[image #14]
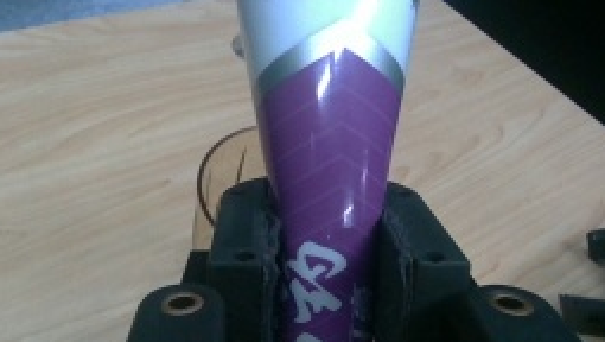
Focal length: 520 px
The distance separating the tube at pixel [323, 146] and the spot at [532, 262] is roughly 12.6 inches.
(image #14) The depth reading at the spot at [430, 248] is 3.2 inches.
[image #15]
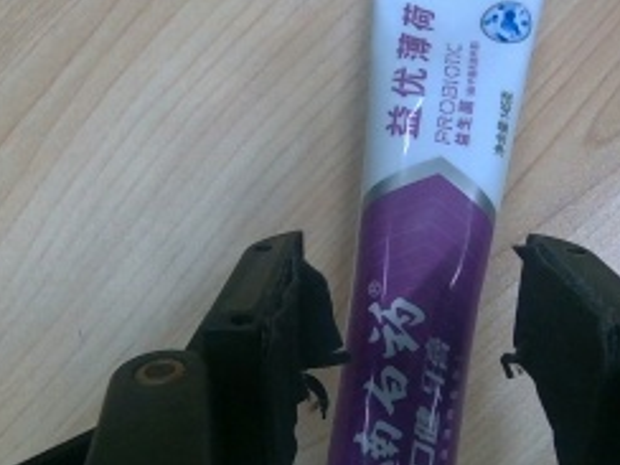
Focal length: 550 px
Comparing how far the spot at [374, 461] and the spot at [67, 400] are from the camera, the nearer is the spot at [374, 461].
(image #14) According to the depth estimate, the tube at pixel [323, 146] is 3.4 inches from the camera.
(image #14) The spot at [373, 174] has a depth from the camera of 3.5 inches.
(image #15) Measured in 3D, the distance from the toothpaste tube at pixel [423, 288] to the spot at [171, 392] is 2.7 inches.
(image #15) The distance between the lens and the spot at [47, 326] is 6.3 inches.
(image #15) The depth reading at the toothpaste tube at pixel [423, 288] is 4.8 inches.
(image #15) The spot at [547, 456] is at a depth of 5.3 inches.
